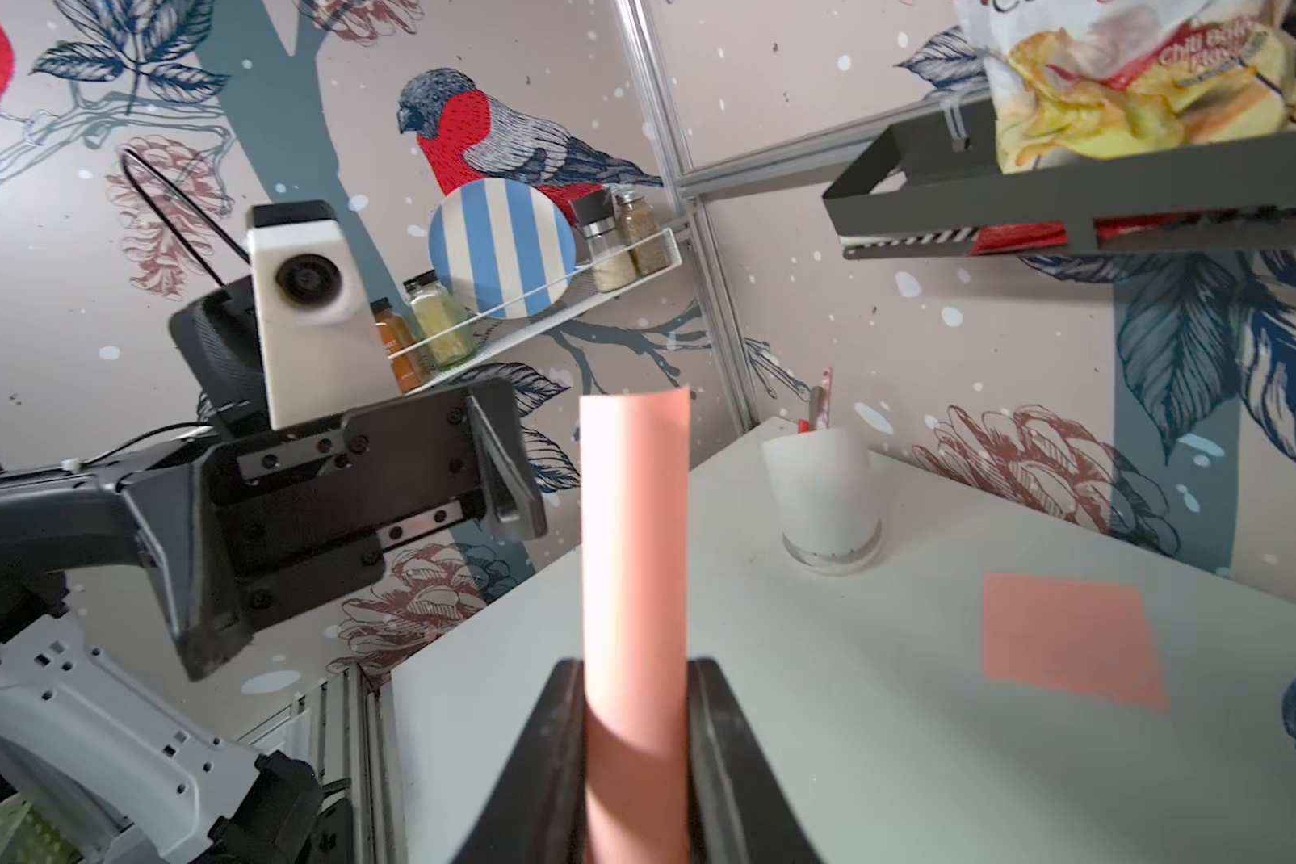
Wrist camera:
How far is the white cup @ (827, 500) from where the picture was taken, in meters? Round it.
0.58 m

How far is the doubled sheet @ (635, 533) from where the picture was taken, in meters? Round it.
0.09 m

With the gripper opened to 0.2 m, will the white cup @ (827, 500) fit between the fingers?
Yep

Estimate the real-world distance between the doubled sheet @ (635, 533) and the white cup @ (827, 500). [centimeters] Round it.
55 cm

